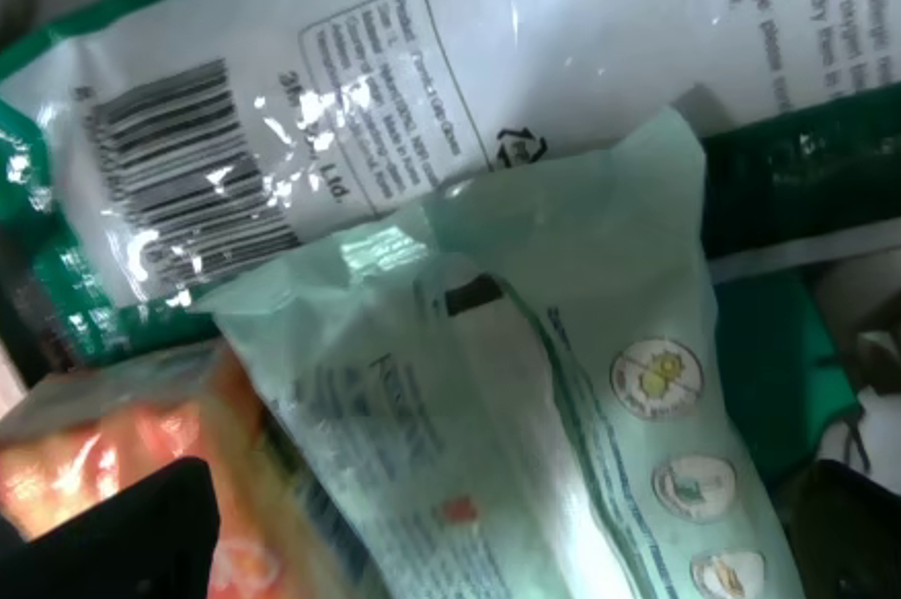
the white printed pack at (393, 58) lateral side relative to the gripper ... left
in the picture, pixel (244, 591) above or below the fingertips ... below
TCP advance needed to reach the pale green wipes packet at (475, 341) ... 0.015 m
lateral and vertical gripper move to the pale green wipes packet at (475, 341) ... left by 0.003 m, up by 0.017 m
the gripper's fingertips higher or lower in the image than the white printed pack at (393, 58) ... lower
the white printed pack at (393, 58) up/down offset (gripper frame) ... up by 0.054 m
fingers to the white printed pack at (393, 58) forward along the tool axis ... 0.041 m
